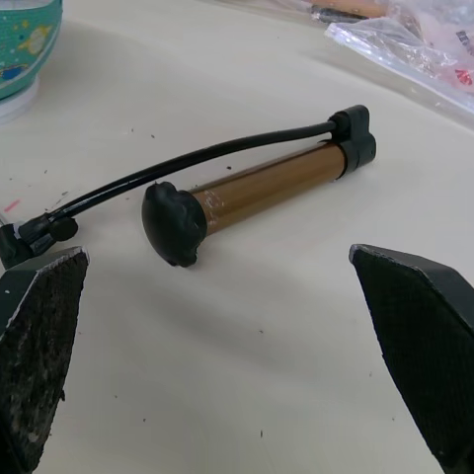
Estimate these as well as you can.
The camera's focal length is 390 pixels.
For the small black fitting near 175,222, is its width over 0.08 meters? (Y/N) -> N
Determine the length of the small black fitting near 175,222. -> It comes to about 0.046 meters.
I want to know how far the small black fitting near 175,222 is from the camera. -> I'd estimate 0.196 meters.
